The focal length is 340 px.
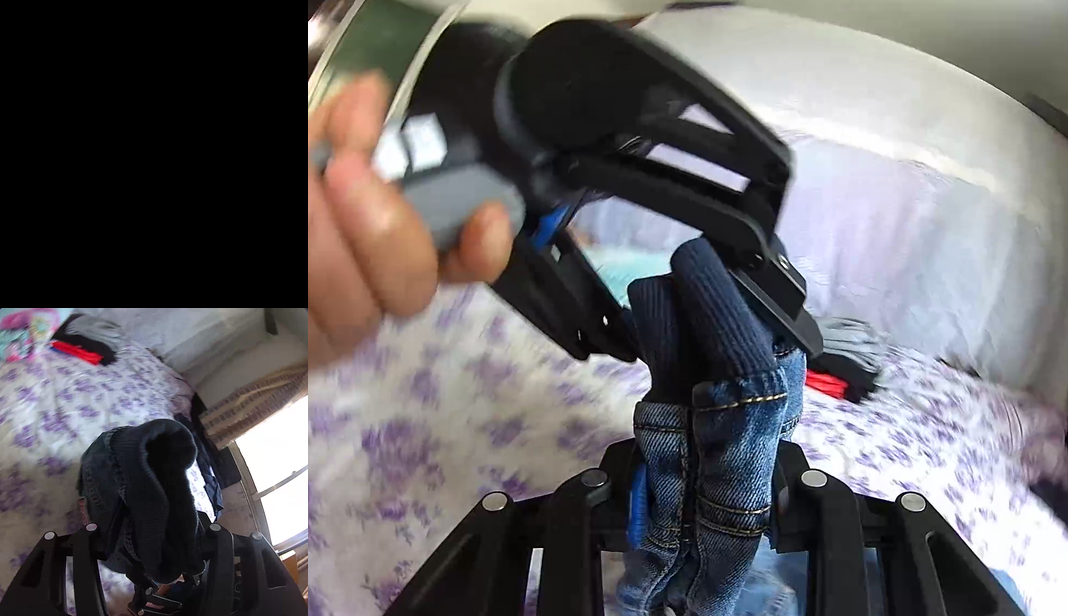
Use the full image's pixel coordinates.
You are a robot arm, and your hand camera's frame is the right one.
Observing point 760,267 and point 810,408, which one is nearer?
point 760,267

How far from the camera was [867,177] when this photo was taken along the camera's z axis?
80.1cm

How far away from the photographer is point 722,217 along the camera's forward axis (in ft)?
0.360

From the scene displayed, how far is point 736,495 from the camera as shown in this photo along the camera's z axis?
0.079 m

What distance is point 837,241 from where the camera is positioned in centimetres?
84.4

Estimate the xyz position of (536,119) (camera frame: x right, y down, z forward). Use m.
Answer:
(-0.044, -0.055, 0.079)

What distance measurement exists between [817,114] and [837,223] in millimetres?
360

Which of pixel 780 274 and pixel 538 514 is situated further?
pixel 780 274

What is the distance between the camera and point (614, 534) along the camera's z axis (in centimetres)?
6.7

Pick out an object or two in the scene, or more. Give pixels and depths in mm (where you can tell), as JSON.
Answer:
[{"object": "pants", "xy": [724, 449], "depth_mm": 81}, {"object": "ribbed waistband", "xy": [712, 307]}]

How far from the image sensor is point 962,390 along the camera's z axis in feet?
2.011

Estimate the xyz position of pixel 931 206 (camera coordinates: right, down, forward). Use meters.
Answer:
(0.669, -0.299, 0.723)

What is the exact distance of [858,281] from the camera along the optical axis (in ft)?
2.717

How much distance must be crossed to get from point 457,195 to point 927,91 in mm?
1227

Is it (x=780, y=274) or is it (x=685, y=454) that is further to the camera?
(x=780, y=274)

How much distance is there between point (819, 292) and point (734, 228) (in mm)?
847

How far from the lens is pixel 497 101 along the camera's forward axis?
0.073 m

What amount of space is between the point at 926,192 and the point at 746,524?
1000mm
